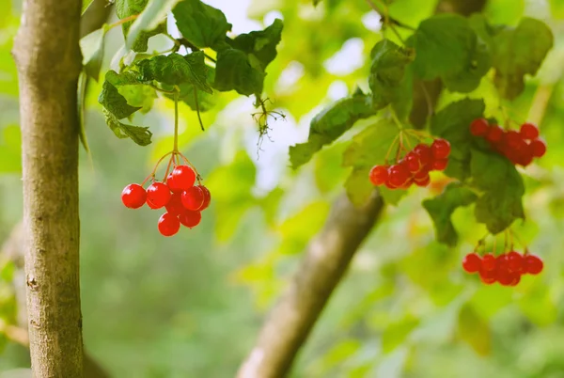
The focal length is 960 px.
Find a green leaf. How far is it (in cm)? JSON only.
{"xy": [331, 126], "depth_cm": 44.4}
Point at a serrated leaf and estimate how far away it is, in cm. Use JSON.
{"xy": [496, 190], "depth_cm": 47.0}
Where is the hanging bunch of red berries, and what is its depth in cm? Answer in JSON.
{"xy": [171, 196], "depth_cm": 42.0}
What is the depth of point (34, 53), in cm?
39.5
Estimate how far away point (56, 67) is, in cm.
39.7
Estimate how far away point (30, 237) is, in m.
0.395
